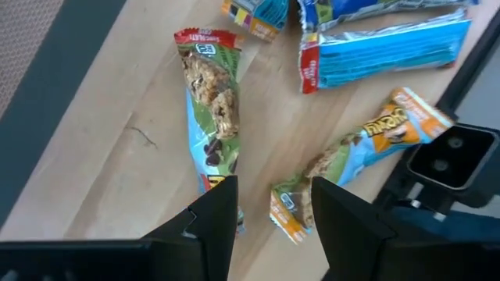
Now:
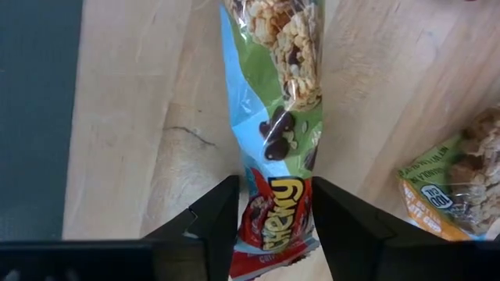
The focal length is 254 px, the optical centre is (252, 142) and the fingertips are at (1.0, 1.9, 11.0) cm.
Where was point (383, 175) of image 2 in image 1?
[262, 186]
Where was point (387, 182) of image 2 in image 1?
[265, 192]
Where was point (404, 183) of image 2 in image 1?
[271, 192]
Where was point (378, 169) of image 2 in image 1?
[259, 183]
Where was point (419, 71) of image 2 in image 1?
[283, 125]
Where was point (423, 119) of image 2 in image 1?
[286, 154]
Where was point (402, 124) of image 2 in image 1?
[274, 155]
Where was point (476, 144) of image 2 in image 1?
[309, 171]
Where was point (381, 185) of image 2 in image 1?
[261, 194]
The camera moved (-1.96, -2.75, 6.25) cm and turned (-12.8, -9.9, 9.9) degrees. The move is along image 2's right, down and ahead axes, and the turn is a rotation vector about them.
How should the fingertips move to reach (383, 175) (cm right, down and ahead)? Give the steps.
Match in image 1: (262, 186)
Lens distortion: small
With the camera's turn undone = (262, 186) rotated by (12.8, 9.9, -9.9) degrees = (309, 123)
Disparity in x = 309 - 383 = -74 px
Pixels from centre = 309 - 252 = 57 px
Depth = (focal length · move right - pixels from centre · move ahead) / disparity = (254 · (-1.96) - 57 · 6.25) / (-74) = (-497.84 - 356.25) / (-74) = -854.09 / (-74) = 11.5 cm
Right of the camera = (x - centre x) · depth / focal length = (383 - 252) · 11.5 / 254 = 5.9 cm
Down from the camera = (y - centre y) · depth / focal length = (175 - 142) · 11.5 / 254 = 1.5 cm
From the fingertips = (right, down, depth) - fingertips = (5.9, 1.5, 11.5) - (1.0, 1.9, 11.0) = (4.9, -0.4, 0.5) cm
Between the fingers? maybe
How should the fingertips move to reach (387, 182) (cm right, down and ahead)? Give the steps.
Match in image 1: (265, 192)
Lens distortion: small
With the camera's turn undone = (265, 192) rotated by (12.8, 9.9, -9.9) degrees = (313, 128)
Disparity in x = 313 - 387 = -74 px
Pixels from centre = 313 - 252 = 61 px
Depth = (focal length · move right - pixels from centre · move ahead) / disparity = (254 · (-1.96) - 61 · 6.25) / (-74) = (-497.84 - 381.25) / (-74) = -879.09 / (-74) = 11.9 cm
Right of the camera = (x - centre x) · depth / focal length = (387 - 252) · 11.9 / 254 = 6.3 cm
Down from the camera = (y - centre y) · depth / focal length = (182 - 142) · 11.9 / 254 = 1.9 cm
From the fingertips = (right, down, depth) - fingertips = (6.3, 1.9, 11.9) - (1.0, 1.9, 11.0) = (5.3, 0.0, 0.9) cm
Between the fingers? no
